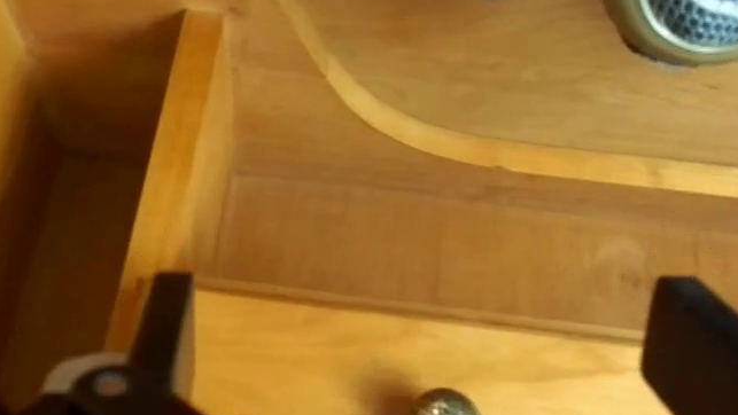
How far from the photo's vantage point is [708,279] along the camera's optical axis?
49.2 centimetres

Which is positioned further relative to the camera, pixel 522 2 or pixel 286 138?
pixel 286 138

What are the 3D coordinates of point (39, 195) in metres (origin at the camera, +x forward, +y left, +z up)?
(0.453, 0.184, 0.007)

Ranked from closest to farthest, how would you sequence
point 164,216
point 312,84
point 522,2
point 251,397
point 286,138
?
point 251,397, point 164,216, point 522,2, point 312,84, point 286,138

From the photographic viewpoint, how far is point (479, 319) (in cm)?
29.7

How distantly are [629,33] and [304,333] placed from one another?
143mm

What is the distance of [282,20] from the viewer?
1.215ft

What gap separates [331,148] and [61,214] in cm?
15.9

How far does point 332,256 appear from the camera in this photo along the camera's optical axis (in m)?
0.47

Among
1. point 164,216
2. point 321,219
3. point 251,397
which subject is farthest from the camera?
point 321,219

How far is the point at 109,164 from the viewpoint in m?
0.49

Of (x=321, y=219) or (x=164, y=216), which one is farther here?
(x=321, y=219)

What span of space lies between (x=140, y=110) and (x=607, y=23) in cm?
23.4

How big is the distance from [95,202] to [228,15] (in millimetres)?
163

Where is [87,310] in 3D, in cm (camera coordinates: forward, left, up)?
(44.1, 15.2, -5.6)

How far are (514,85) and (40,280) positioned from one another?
10.65 inches

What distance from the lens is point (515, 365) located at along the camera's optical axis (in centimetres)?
28.2

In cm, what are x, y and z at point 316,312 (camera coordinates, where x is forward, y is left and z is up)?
(28.4, 1.8, -3.5)

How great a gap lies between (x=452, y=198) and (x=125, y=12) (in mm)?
217

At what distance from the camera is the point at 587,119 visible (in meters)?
0.45

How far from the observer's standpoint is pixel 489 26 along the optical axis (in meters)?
0.39

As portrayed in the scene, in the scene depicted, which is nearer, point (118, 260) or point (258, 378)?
point (258, 378)

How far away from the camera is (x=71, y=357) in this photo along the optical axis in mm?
427
